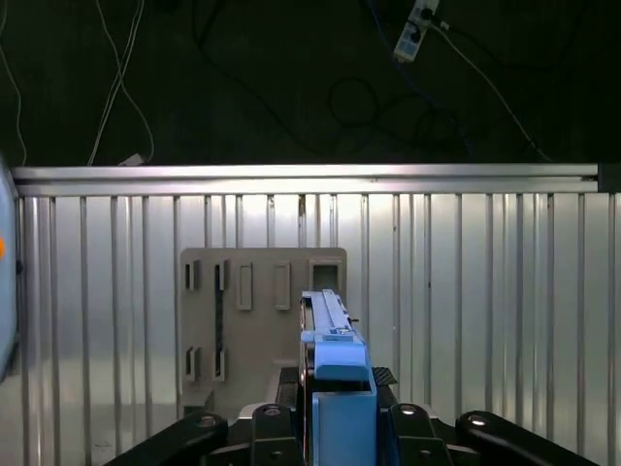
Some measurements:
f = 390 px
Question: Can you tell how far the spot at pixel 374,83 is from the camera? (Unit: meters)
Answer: 1.313 meters

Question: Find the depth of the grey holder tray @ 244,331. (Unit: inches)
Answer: 19.0 inches

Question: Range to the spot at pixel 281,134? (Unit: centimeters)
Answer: 133.0 centimeters

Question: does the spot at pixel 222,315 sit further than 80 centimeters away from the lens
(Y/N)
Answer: N

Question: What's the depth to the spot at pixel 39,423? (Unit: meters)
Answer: 0.493 meters

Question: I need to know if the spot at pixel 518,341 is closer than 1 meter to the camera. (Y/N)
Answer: Y

